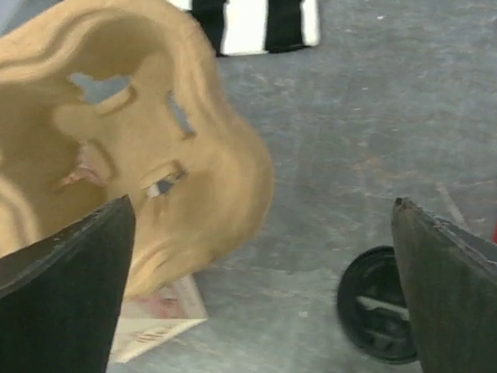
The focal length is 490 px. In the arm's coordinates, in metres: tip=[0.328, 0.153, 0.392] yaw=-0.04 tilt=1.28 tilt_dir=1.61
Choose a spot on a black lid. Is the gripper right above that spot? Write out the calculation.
Black lid: pixel (369, 299)
Going straight down, the gripper lands at: (358, 293)
Error right in the image ≈ 0.008 m
Error up in the image ≈ -0.005 m
Image right, in the arm's axes = (cos(yaw), sin(yaw)) = (cos(-0.04), sin(-0.04)) = (0.999, -0.040)
Image up, in the arm's axes = (-sin(yaw), cos(yaw)) = (0.040, 0.999)
Move = error right × image right + error up × image up = 0.008 × (0.999, -0.040) + (-0.005) × (0.040, 0.999) = (0.008, -0.005) m
New position = tip + move = (0.328, 0.153) + (0.008, -0.005) = (0.336, 0.148) m
Length of the move = √(0.008² + (-0.005)²) = 0.009 m
Lined up (within 0.02 m)? 0.009 < 0.02, so yes
